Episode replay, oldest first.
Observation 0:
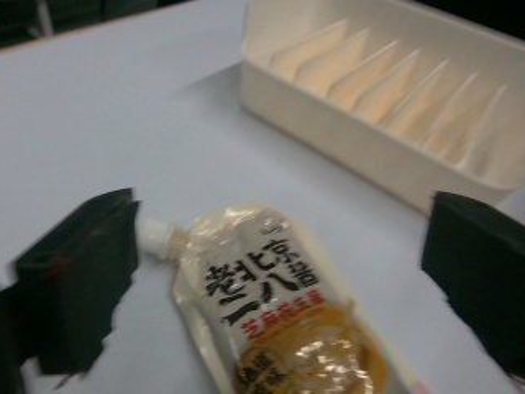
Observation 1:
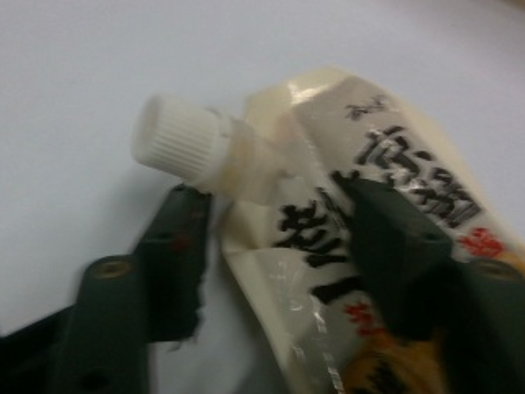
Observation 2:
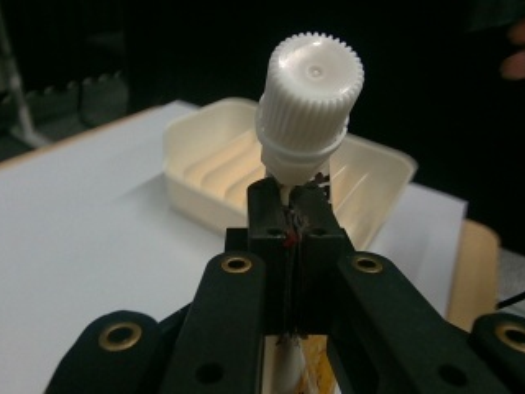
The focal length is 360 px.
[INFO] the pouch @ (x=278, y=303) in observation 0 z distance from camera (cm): 18
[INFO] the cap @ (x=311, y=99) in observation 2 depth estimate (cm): 8
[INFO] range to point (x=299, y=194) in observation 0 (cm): 26
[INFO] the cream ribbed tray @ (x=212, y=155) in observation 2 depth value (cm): 38
